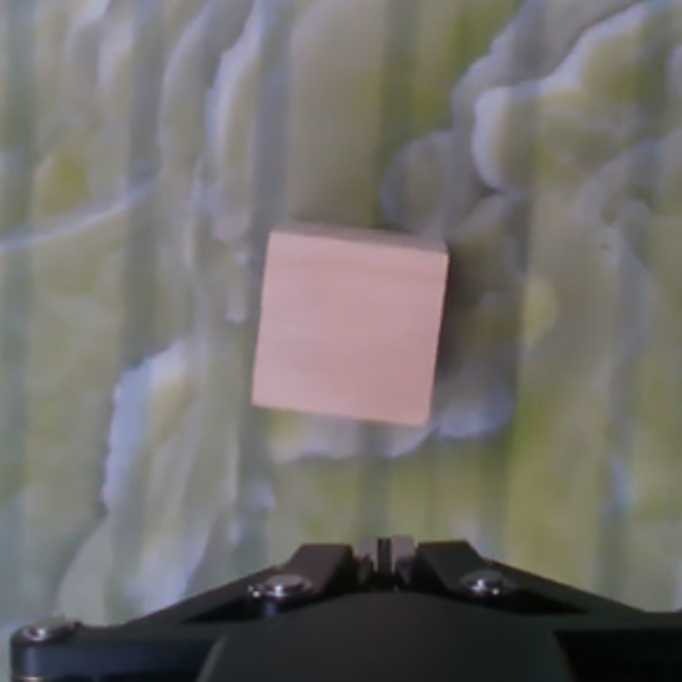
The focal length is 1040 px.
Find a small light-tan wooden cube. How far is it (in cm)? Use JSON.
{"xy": [356, 281], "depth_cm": 28.9}
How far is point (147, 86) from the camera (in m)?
0.332
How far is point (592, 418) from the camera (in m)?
0.343
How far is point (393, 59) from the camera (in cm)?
33.1
